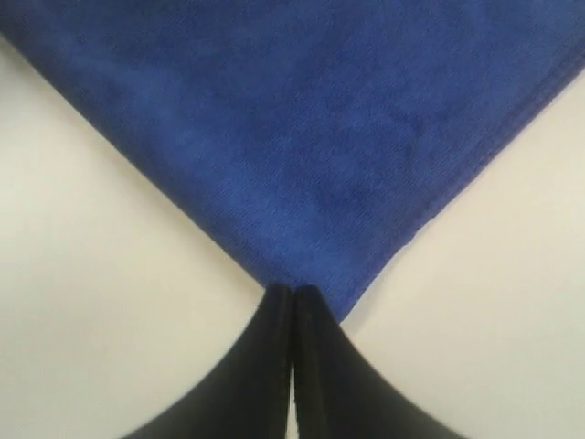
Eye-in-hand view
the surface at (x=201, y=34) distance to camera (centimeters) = 19
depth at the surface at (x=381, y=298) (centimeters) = 18
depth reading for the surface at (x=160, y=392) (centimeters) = 18
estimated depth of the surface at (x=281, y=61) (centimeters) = 19
